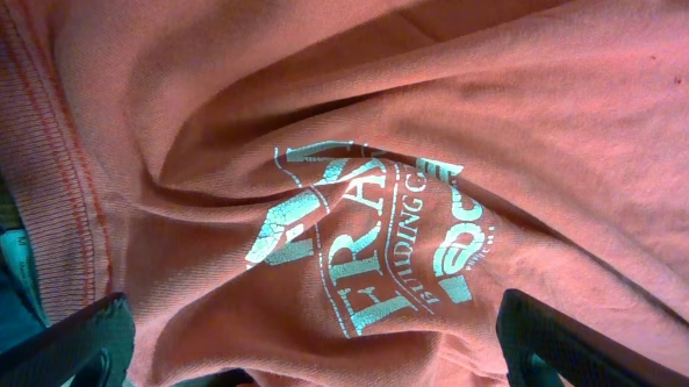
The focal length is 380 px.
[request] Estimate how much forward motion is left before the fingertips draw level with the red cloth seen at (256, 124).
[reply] approximately 56 mm
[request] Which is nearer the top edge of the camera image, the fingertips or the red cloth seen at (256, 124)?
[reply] the red cloth seen at (256, 124)
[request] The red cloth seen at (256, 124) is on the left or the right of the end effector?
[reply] left
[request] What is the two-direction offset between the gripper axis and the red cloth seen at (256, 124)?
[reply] left by 21 mm, then up by 31 mm
